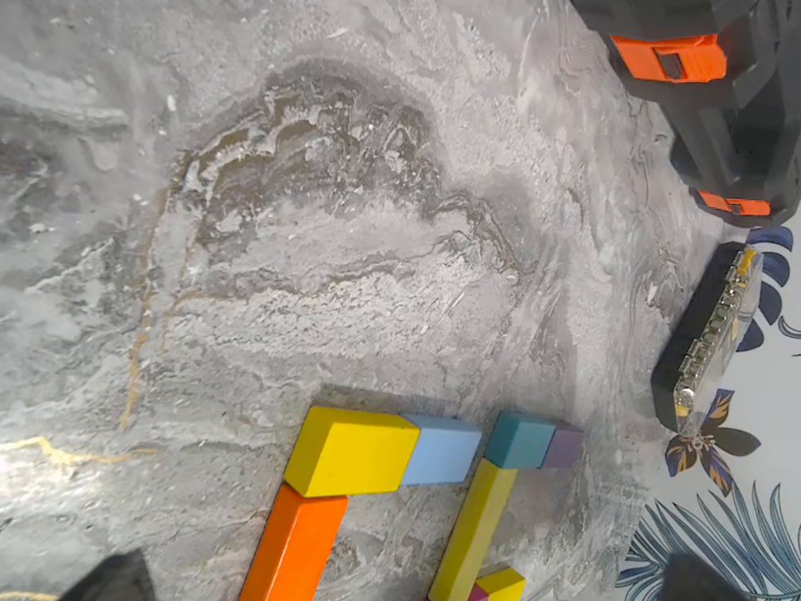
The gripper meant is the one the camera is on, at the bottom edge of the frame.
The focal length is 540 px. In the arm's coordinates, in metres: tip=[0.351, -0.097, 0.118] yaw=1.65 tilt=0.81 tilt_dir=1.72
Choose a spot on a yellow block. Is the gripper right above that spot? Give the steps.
Yellow block: pixel (349, 452)
Where the gripper would land: (147, 356)
Gap right in the picture ≈ 0.062 m
Gap up in the picture ≈ -0.063 m
Picture right, in the arm's axes = (cos(yaw), sin(yaw)) = (cos(1.65), sin(1.65)) = (-0.079, 0.997)
Picture up, in the arm's axes = (-sin(yaw), cos(yaw)) = (-0.997, -0.079)
Move = gap right × picture right + gap up × picture up = 0.062 × (-0.079, 0.997) + (-0.063) × (-0.997, -0.079) = (0.058, 0.067) m
New position = tip + move = (0.351, -0.097) + (0.058, 0.067) = (0.409, -0.030) m
Distance to move = √(0.058² + 0.067²) = 0.089 m
Lined up (within 0.02 m)? 0.089 ≥ 0.02, so no
